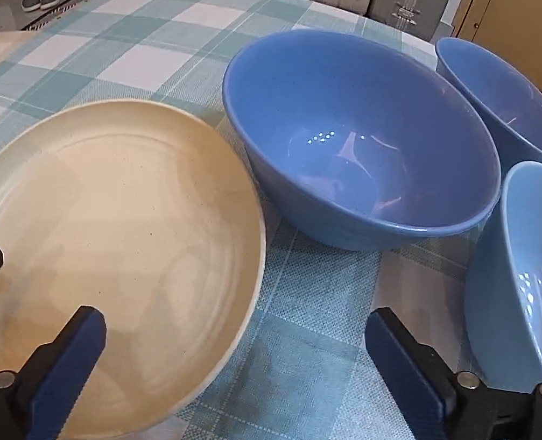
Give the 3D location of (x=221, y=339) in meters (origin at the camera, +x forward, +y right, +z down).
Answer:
(0.164, -0.025, 0.062)

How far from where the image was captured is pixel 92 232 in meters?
0.20

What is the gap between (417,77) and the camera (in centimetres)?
22.7

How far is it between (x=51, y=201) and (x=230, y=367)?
0.17m

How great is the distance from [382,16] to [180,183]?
1746 millimetres

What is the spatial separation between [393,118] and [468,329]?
171 mm

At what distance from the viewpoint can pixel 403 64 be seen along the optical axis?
23.0 centimetres

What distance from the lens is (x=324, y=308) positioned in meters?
0.21

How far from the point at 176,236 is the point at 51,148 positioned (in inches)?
4.93

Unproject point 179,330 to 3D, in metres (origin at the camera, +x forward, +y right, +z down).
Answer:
(0.176, -0.051, 0.063)

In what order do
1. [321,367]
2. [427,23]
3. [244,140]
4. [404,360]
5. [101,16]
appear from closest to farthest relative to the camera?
[404,360] → [244,140] → [321,367] → [101,16] → [427,23]

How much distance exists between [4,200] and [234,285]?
0.18m

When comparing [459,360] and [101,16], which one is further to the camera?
[101,16]

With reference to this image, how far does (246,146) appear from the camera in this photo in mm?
155

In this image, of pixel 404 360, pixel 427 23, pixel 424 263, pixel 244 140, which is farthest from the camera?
pixel 427 23

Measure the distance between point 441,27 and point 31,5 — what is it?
280.0cm

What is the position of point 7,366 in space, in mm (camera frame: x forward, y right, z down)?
(135, -154, 89)

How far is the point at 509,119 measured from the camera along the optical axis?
31.1cm

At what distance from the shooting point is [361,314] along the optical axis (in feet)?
0.69

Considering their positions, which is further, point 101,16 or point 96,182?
point 101,16

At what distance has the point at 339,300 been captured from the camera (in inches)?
8.42

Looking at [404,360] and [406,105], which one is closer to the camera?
[404,360]

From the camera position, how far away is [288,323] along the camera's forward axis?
20.2cm
